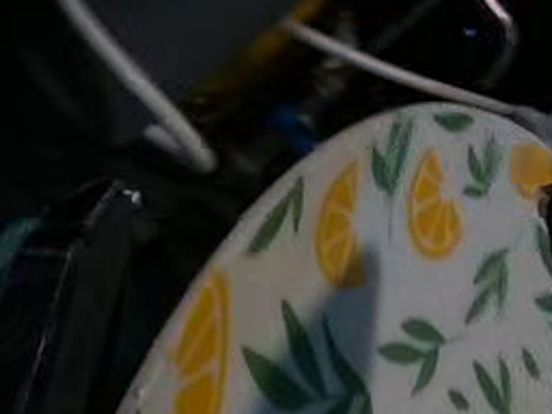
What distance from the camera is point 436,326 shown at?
0.182m

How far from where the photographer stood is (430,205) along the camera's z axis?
182 mm

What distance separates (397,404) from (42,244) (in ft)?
0.321

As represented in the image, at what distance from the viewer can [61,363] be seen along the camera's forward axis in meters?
0.079

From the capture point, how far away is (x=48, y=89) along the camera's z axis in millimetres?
489

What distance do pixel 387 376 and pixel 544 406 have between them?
5.6cm

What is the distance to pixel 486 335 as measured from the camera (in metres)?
0.195

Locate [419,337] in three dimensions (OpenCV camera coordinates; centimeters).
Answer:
(2.8, 2.5, 17.7)

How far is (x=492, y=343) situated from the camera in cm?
19.6

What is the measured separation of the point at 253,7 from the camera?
1.607 feet

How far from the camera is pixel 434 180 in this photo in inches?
7.24

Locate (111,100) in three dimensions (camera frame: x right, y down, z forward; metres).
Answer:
(-0.095, -0.063, 0.502)

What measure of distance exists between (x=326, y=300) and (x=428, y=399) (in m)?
0.038

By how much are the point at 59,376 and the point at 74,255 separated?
14 mm

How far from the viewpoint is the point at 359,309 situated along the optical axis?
6.37 inches

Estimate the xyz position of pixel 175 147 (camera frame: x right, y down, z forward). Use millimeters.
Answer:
(-66, -41, 571)
